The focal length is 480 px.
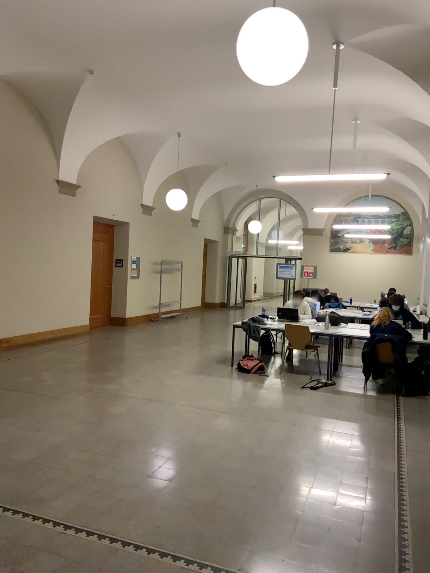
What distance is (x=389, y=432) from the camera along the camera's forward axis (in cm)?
484

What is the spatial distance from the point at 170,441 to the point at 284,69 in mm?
3261

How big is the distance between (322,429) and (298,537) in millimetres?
1988

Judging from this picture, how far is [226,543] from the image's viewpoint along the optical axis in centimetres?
282

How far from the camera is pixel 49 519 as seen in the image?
9.80 ft

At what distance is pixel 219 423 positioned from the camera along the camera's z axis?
493 cm

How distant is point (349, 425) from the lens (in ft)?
16.3

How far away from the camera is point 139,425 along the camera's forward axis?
15.6 ft

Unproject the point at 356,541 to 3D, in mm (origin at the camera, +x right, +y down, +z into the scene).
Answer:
(873, 1608, 2926)

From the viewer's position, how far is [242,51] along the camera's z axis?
3.15 m

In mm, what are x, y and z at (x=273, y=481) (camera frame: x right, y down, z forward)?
(455, 1548, 3664)

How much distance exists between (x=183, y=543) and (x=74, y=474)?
3.96 feet

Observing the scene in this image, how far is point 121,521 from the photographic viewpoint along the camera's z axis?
3.01 metres

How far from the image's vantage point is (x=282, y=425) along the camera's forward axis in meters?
4.93

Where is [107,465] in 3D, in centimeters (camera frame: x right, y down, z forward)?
(-85, 148, 381)
